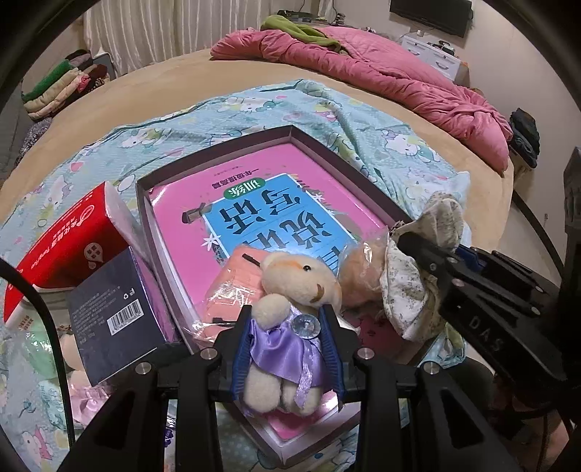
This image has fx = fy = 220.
closer to viewer the point at [309, 313] vs the point at [338, 191] ... point at [309, 313]
depth reading for the point at [293, 265] (centimeters) ... 13
viewer distance to the point at [263, 354] (centimeters) ... 10
measured depth of the point at [458, 230] (centimeters) ... 11
depth reading for the point at [155, 300] (centimeters) ... 12
the point at [312, 426] camera depth (centimeters) ... 12
